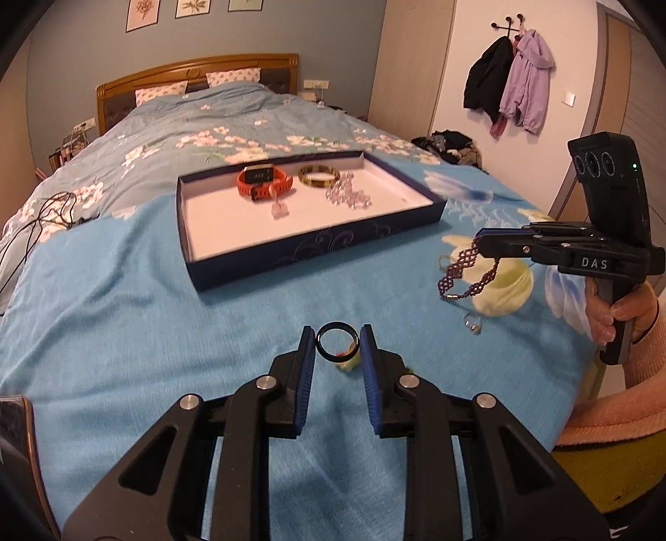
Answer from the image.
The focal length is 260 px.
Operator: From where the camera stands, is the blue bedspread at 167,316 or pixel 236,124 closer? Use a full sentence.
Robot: Out of the blue bedspread at 167,316 and pixel 236,124, closest to the camera is the blue bedspread at 167,316.
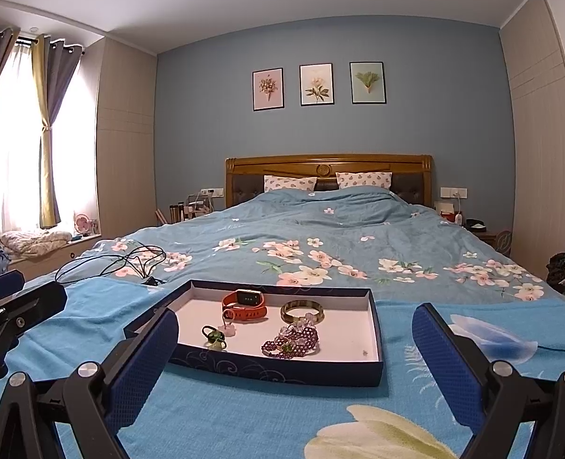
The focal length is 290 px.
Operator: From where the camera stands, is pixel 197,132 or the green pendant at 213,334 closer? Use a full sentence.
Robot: Out of pixel 197,132 and the green pendant at 213,334, closest to the camera is the green pendant at 213,334.
